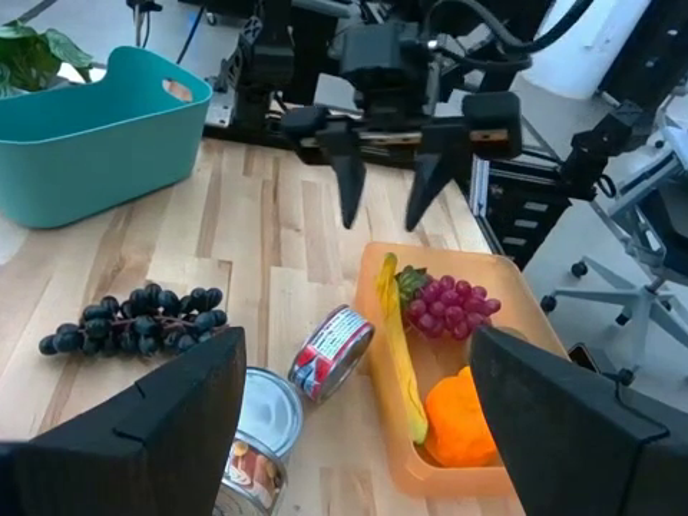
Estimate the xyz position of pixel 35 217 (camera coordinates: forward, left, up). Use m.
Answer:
(0.467, 0.324, 0.043)

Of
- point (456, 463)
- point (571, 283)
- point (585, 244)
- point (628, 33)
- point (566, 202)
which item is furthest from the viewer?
point (628, 33)

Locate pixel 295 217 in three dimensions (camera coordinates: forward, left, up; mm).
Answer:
(628, 66, 55)

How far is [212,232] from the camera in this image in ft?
1.83

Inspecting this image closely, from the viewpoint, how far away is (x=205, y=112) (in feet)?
1.83

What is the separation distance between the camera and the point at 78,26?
312.8cm

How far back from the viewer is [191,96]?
58.9 cm

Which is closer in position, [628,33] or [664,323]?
[664,323]

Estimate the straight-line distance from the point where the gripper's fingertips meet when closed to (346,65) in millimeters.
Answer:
269

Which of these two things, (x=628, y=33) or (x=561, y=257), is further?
(x=628, y=33)

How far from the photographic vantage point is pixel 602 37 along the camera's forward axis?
4060 millimetres

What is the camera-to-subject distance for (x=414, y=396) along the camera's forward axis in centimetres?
39.9

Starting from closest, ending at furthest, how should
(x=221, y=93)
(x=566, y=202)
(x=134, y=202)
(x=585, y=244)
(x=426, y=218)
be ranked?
(x=134, y=202) → (x=426, y=218) → (x=221, y=93) → (x=566, y=202) → (x=585, y=244)

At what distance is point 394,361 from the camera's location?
0.42m

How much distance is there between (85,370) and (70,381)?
0.57 inches

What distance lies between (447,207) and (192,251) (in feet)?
1.36

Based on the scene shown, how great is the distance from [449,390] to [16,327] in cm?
38.8

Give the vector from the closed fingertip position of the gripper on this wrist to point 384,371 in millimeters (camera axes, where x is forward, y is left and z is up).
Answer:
(320, -33, -85)

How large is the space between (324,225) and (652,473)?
0.58m

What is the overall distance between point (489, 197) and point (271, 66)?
45.2cm

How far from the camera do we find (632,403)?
70mm

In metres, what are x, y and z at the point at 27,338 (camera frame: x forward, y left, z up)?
(0.391, 0.279, -0.071)

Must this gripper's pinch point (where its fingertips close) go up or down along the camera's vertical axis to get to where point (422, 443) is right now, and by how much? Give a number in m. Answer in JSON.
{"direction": "down", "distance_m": 0.134}

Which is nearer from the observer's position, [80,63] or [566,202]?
[80,63]

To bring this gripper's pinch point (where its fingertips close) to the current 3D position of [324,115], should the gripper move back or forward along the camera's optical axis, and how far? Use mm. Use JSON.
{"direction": "forward", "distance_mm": 271}

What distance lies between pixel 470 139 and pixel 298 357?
8.59 inches

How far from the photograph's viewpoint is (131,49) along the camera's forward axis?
0.61 m
